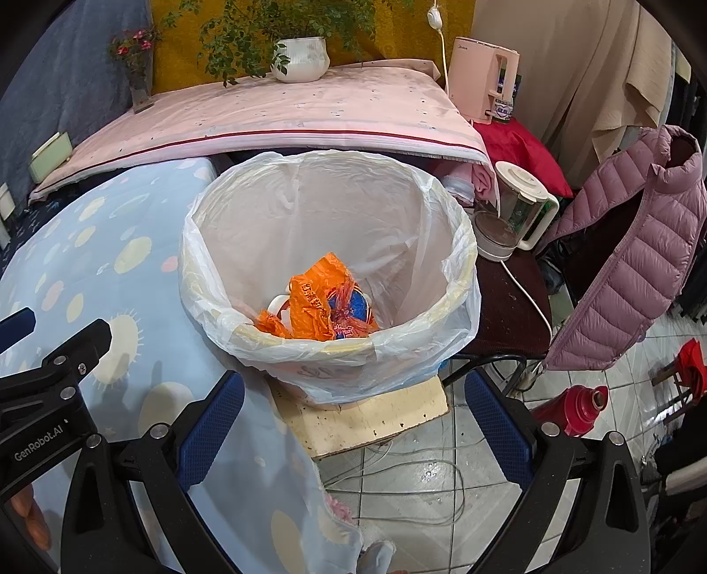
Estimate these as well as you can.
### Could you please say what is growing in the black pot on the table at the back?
The pot at the back is white rather than black, and it holds a leafy green plant.

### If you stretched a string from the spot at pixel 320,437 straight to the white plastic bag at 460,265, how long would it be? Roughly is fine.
29 cm

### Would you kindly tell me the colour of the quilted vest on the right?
Dusty pink or mauve

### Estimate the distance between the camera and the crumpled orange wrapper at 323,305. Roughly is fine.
30 cm

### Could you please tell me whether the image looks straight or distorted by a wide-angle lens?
Distorted by a wide-angle lens

